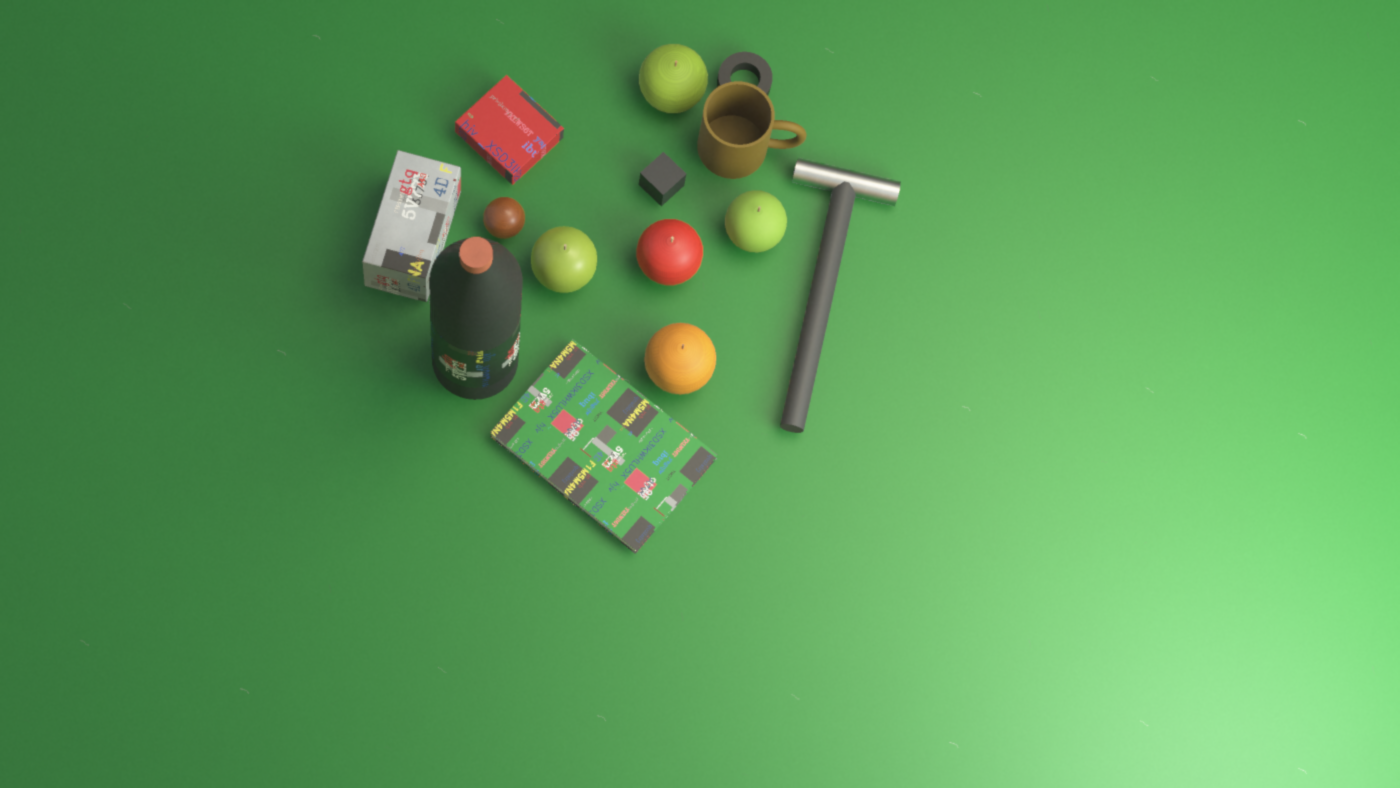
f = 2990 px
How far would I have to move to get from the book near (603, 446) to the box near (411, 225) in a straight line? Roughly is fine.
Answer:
29 cm
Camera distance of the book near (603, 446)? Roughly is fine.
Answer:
300 cm
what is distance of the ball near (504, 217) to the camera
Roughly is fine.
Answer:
304 cm
